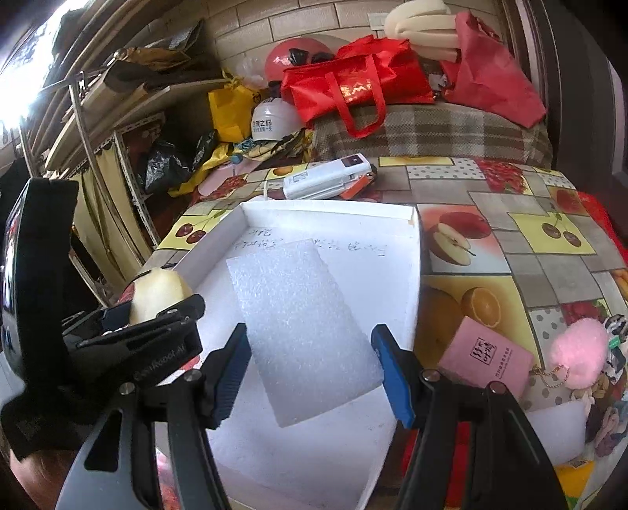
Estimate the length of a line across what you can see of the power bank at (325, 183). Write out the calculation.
Real span ≈ 15.2 cm
Opposite edges: (283, 196), (375, 169)
Span in the image = √((375 − 283)² + (196 − 169)²) = 96 px
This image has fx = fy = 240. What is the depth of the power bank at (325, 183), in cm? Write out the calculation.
Depth = focal length × real span ÷ span in the image = 240 × 15.2 ÷ 96 = 38.0 cm
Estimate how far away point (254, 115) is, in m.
0.72
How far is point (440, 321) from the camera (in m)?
0.19
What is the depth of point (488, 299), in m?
0.19
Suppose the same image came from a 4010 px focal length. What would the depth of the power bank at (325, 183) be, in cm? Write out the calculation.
Depth = focal length × real span ÷ span in the image = 4010 × 15.2 ÷ 96 = 634.9 cm
